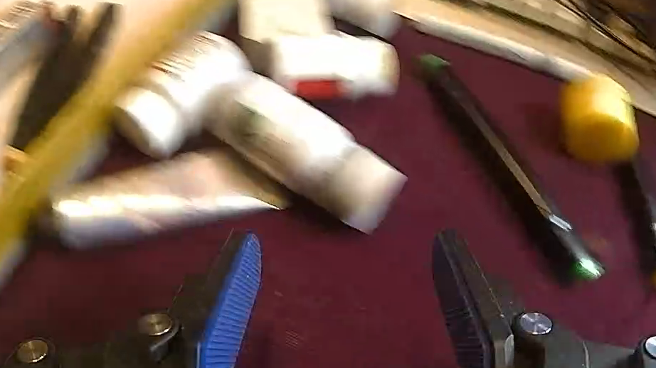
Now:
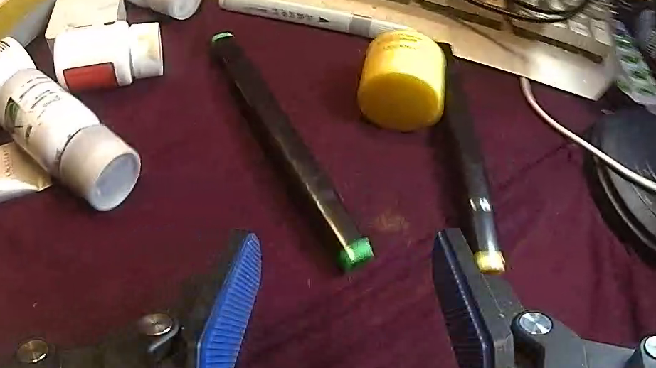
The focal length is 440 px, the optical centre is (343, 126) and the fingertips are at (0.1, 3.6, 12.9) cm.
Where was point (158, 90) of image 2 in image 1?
[377, 109]
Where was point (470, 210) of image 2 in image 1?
[654, 237]
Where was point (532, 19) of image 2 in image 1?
out of view
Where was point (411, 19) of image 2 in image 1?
[581, 60]
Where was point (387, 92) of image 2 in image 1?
[596, 130]
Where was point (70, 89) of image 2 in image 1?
[307, 101]
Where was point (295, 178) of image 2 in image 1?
[530, 203]
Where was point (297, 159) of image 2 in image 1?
[531, 187]
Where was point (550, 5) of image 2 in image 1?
out of view
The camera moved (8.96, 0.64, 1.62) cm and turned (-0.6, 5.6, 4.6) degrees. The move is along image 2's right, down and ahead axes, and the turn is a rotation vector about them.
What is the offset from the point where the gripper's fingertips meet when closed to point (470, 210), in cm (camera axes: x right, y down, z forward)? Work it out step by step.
Same point in image 1: (654, 237)
Lens distortion: too large to triangulate
Estimated depth ≈ 17.2 cm
Right of the camera ≈ 5.2 cm
Down from the camera ≈ 3.5 cm
From the fingertips = (right, down, depth) - fingertips = (5.2, 3.5, 17.2) - (0.1, 3.6, 12.9) = (5.1, -0.1, 4.3) cm
Between the fingers? no
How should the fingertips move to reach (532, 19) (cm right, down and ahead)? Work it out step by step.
Same point in image 1: out of view, so can't triangulate
Estimated depth ≈ 24.5 cm
Right of the camera ≈ 11.5 cm
Down from the camera ≈ -6.5 cm
From the fingertips = (right, down, depth) - fingertips = (11.5, -6.5, 24.5) - (0.1, 3.6, 12.9) = (11.4, -10.1, 11.6) cm
Between the fingers? no
